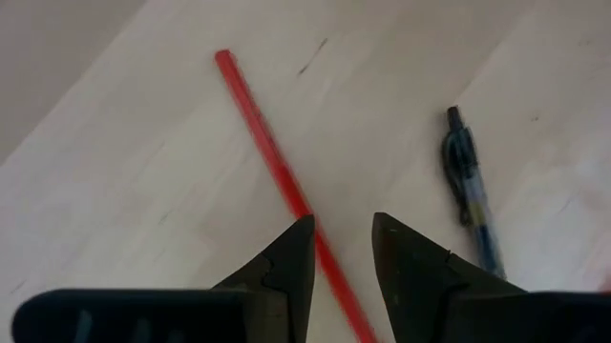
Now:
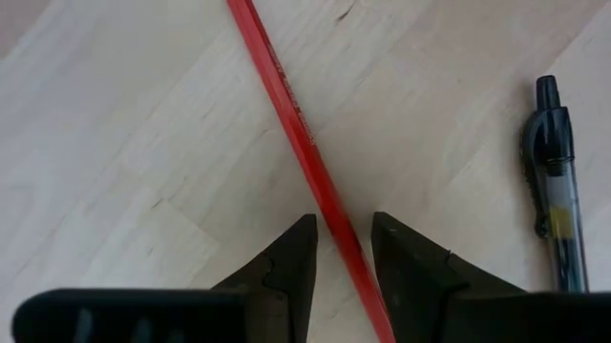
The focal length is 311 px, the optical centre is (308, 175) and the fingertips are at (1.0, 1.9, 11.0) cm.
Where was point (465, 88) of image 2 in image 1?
[397, 117]
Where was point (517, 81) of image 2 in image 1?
[434, 111]
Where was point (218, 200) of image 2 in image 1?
[211, 212]
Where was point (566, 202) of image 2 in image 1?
[478, 197]
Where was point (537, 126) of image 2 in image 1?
[450, 142]
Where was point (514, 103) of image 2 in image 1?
[433, 126]
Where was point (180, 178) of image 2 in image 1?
[182, 197]
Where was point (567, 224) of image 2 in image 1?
[480, 214]
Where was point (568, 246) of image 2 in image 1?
[485, 232]
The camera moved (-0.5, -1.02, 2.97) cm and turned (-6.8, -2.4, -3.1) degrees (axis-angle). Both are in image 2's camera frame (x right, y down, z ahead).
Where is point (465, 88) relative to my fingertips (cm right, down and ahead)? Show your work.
Same point in image 1: (397, 117)
Lens distortion: small
Corrected for the turn = (397, 117) rotated by (6.8, 2.4, 3.1) degrees = (418, 82)
Disparity in x = 418 - 465 = -47 px
Pixels from centre = 418 - 308 = 110 px
Depth = (focal length × move right - pixels from centre × move ahead) / disparity = (311 × (-0.5) - 110 × 2.97) / (-47) = (-155.5 - 326.7) / (-47) = -482.2 / (-47) = 10.3 cm
Right of the camera = (x - centre x) × depth / focal length = (465 - 308) × 10.3 / 311 = 5.2 cm
Down from the camera = (y - centre y) × depth / focal length = (88 - 175) × 10.3 / 311 = -2.9 cm
Offset = (right, down, depth) - fingertips = (5.2, -2.9, 10.3) - (1.0, 1.9, 11.0) = (4.2, -4.8, -0.7) cm
Between the fingers? no
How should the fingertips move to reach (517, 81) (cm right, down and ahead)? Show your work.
Same point in image 1: (434, 111)
Lens distortion: small
Corrected for the turn = (434, 111) rotated by (6.8, 2.4, 3.1) degrees = (458, 78)
Disparity in x = 458 - 517 = -59 px
Pixels from centre = 458 - 308 = 150 px
Depth = (focal length × move right - pixels from centre × move ahead) / disparity = (311 × (-0.5) - 150 × 2.97) / (-59) = (-155.5 - 445.5) / (-59) = -601 / (-59) = 10.2 cm
Right of the camera = (x - centre x) × depth / focal length = (517 - 308) × 10.2 / 311 = 6.9 cm
Down from the camera = (y - centre y) × depth / focal length = (81 - 175) × 10.2 / 311 = -3.1 cm
Offset = (right, down, depth) - fingertips = (6.9, -3.1, 10.2) - (1.0, 1.9, 11.0) = (5.9, -5.0, -0.8) cm
Between the fingers? no
